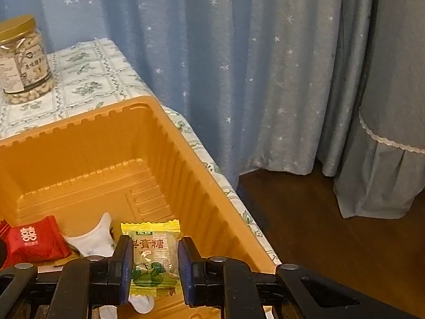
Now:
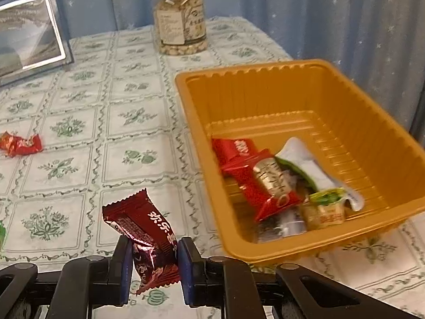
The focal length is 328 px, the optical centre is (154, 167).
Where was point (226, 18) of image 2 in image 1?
[89, 42]
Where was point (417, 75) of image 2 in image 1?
[324, 63]
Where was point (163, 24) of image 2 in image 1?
[0, 72]
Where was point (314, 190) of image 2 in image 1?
hidden
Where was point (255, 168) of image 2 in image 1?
hidden
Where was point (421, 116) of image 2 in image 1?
[335, 104]
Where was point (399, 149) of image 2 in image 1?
[215, 222]
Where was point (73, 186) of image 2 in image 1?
out of view
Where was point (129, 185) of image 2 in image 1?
out of view
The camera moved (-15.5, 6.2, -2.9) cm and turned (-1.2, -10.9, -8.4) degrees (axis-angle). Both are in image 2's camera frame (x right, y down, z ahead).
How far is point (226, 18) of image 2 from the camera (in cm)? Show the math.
Match in image 1: (89, 42)
Lens distortion: too large to triangulate
Depth ≈ 76.8 cm
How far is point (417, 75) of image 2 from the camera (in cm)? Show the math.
Match in image 1: (324, 63)
Lens distortion: too large to triangulate
Depth ≈ 89.1 cm
